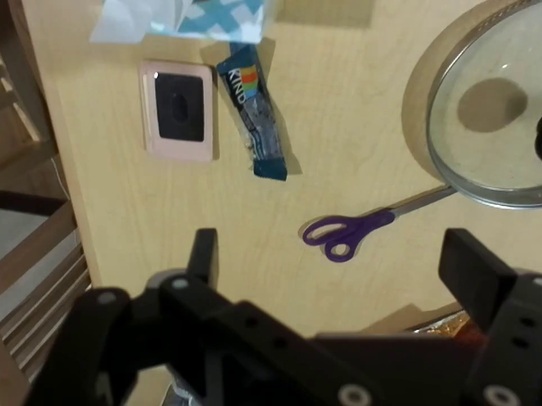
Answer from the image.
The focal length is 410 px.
<question>By how much does the camera's distance to the KIND bar at [258, 118] exceed its distance to the spot at [540, 341]?</question>
<answer>34.3 cm</answer>
<question>By how much does the camera's distance to the spot at [514, 65] exceed its distance to the spot at [208, 313]?</question>
<answer>29.2 cm</answer>
<question>Depth reading at the spot at [178, 88]?</question>
<answer>43.3 cm</answer>
<question>How far does the camera sit from the spot at [156, 49]?</question>
<answer>42.4 cm</answer>
<question>What's the distance to the spot at [231, 132] from the camera position?</question>
<answer>46.8 cm</answer>
<question>i need the depth for the spot at [362, 141]</question>
<answer>45.3 cm</answer>
<question>Using depth, how far is the KIND bar at [258, 118] from the spot at [231, 132]?</question>
<answer>4.9 cm</answer>
